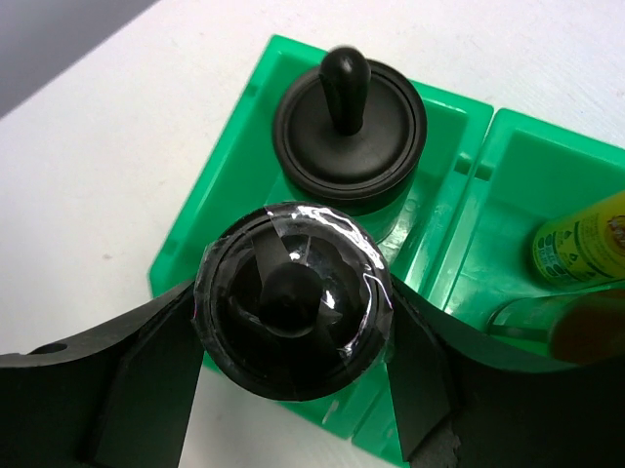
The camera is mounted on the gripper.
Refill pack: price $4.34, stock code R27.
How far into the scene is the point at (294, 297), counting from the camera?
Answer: 9.3 centimeters
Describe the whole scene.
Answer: A black gripper holds a round, black-topped container with shiny clear tape over it, above green bins on a pale surface. Another round container with a black lid and an upright knob sits in the bin below. On the right are a yellow-labelled container and part of a reddish-brown and green one.
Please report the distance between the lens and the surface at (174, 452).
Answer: 10.7 centimeters
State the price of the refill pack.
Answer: The refill pack costs $4.34.
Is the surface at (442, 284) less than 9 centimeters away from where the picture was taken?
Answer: No
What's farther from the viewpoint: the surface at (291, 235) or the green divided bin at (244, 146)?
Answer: The green divided bin at (244, 146)
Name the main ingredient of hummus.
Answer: Chickpeas
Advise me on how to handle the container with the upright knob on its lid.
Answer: Grip it around its body rather than lifting it by the knob, since the lid might come off.
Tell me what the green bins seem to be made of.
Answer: They seem to be made of smooth, shiny plastic.
